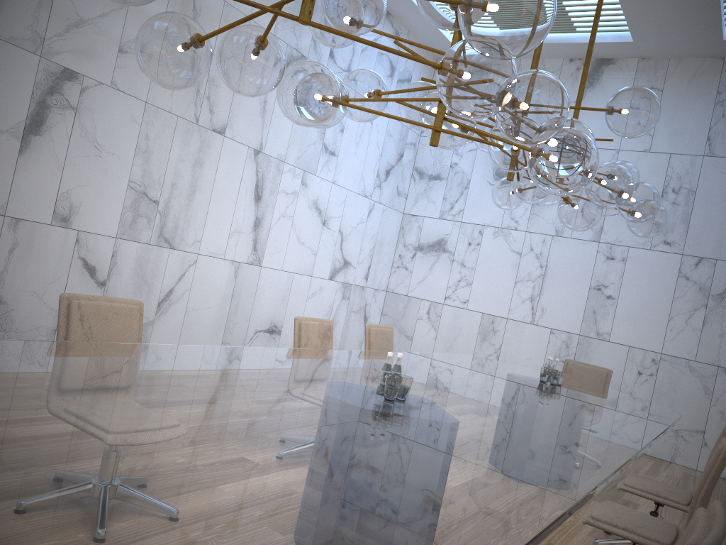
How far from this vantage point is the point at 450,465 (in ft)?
6.74

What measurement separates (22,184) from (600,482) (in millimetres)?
4592

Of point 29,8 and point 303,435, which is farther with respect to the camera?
point 29,8

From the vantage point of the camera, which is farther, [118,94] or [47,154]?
[118,94]

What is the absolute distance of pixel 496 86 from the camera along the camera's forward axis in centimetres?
213

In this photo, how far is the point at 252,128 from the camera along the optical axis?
22.4 ft

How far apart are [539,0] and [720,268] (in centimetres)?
697

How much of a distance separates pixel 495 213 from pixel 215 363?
6824mm

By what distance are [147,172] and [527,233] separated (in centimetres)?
526

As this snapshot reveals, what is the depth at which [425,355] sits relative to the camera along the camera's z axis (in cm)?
546

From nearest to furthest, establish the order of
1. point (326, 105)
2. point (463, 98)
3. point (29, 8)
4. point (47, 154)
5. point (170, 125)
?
point (463, 98), point (326, 105), point (29, 8), point (47, 154), point (170, 125)

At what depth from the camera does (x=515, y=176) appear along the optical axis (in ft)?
14.3

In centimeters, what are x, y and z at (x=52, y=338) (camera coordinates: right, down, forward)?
(-262, 55, 531)

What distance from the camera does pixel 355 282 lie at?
29.8ft

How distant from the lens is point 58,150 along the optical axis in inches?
200

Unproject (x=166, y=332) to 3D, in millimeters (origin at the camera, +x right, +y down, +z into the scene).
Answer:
(-1975, 604, 6336)

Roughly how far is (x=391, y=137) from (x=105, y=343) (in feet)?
22.8

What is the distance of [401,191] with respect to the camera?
9.73m

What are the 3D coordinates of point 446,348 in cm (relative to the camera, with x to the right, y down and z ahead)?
(122, 112, 924)

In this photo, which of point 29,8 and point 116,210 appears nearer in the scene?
point 29,8

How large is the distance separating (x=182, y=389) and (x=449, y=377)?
7.86 ft

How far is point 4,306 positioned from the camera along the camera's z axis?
16.2ft

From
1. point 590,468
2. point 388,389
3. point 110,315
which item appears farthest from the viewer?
point 110,315
